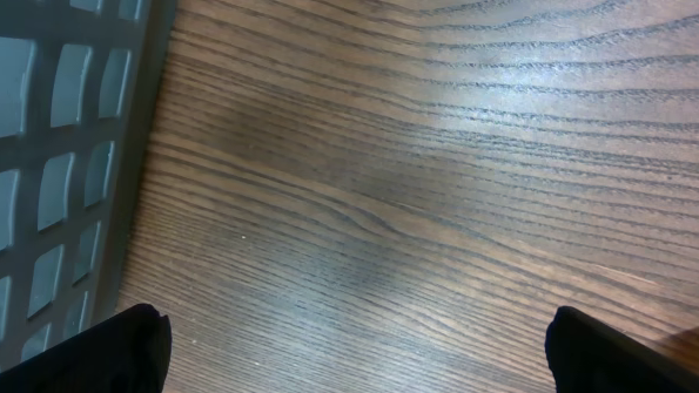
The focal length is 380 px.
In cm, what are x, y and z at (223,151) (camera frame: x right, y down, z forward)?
(-6.5, -2.3, 19.6)

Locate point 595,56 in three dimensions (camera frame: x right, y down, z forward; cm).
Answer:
(10.7, -6.1, 16.5)

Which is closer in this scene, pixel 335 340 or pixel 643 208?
pixel 643 208

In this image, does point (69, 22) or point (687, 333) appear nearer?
point (69, 22)

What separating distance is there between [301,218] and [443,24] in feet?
0.380

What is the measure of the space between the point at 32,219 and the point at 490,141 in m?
0.180

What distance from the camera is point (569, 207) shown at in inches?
7.23

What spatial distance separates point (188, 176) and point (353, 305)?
0.113 metres

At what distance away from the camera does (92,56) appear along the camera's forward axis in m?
0.120

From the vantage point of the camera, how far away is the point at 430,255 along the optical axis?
19.8 centimetres

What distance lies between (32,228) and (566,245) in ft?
0.721

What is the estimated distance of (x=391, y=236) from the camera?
0.649 ft

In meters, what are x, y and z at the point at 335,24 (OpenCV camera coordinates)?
(-0.007, -0.079, 0.174)

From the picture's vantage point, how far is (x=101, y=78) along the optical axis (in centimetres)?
12.9

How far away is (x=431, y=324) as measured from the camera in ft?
0.685

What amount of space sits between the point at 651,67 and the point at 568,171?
0.054 meters

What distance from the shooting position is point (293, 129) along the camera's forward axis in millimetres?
189

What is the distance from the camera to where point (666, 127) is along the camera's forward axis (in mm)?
169

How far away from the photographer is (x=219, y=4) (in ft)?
0.582

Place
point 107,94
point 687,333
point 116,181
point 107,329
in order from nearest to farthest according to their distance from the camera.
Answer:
1. point 107,329
2. point 107,94
3. point 116,181
4. point 687,333

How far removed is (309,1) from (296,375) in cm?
20.5

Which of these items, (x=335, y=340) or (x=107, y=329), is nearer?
(x=107, y=329)

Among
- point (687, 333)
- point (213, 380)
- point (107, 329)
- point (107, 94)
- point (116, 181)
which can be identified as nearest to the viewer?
point (107, 329)
